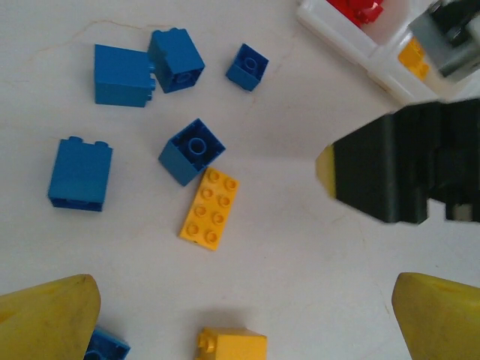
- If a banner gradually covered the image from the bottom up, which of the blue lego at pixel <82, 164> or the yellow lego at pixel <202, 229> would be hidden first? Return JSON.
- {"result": "the yellow lego"}
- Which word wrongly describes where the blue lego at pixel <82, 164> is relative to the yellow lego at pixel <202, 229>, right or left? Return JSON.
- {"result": "right"}
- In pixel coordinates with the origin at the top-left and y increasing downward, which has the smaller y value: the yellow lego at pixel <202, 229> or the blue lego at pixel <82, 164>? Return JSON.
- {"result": "the blue lego"}
